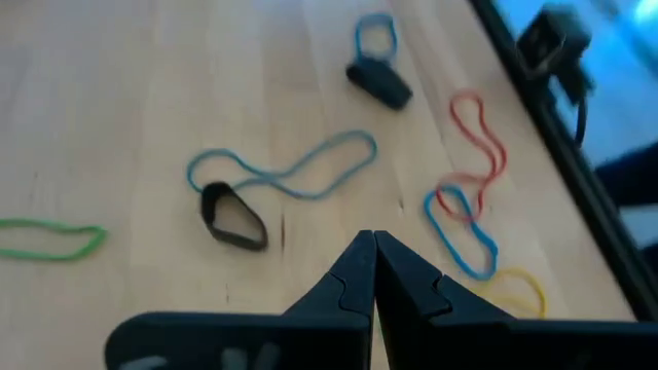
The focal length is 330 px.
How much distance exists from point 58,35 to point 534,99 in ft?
1.397

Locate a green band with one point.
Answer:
(51,239)

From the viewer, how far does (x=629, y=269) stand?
234mm

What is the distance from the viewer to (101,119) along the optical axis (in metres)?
0.250

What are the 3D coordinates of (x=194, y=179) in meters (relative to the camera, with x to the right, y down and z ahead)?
(-0.097, -0.007, 0.235)

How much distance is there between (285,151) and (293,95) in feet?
0.189

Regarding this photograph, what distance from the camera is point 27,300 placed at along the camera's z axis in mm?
189

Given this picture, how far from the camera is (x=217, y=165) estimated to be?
0.242 meters

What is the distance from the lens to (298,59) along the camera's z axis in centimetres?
30.2

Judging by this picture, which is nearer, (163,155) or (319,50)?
(163,155)

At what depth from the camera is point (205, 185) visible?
23.4 cm

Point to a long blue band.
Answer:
(272, 177)

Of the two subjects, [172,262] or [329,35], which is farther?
[329,35]

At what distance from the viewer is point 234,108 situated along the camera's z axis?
268 millimetres

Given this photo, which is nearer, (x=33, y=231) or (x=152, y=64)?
(x=33, y=231)

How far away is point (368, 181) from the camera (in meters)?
0.249

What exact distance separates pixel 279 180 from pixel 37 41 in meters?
0.245

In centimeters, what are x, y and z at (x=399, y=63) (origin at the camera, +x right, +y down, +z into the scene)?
(6.4, -11.9, 31.2)

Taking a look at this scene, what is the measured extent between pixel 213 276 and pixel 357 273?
157 mm
